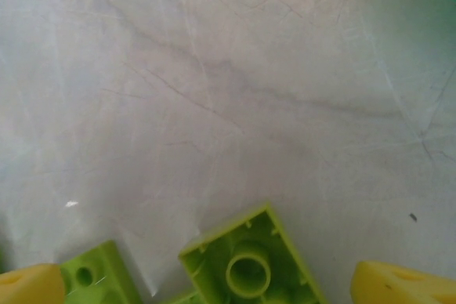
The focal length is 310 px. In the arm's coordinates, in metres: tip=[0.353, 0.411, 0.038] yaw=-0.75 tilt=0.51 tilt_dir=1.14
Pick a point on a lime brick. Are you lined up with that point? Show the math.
Lime brick: pixel (259, 287)
Spot straight below the gripper: (207, 277)
Gap right in the picture ≈ 0.016 m
Gap up in the picture ≈ -0.003 m
Picture right, in the arm's axes = (cos(yaw), sin(yaw)) = (cos(-0.75), sin(-0.75)) = (0.732, -0.682)
Picture up, in the arm's axes = (-sin(yaw), cos(yaw)) = (0.682, 0.732)
Move = gap right * picture right + gap up * picture up = 0.016 * (0.732, -0.682) + (-0.003) * (0.682, 0.732) = (0.010, -0.013) m
Target = tip + move = (0.353, 0.411) + (0.010, -0.013) = (0.363, 0.398) m
Distance to move = sqrt(0.010^2 + (-0.013)^2) = 0.016 m
Lined up (within 0.02 m)? 0.016 < 0.02, so yes
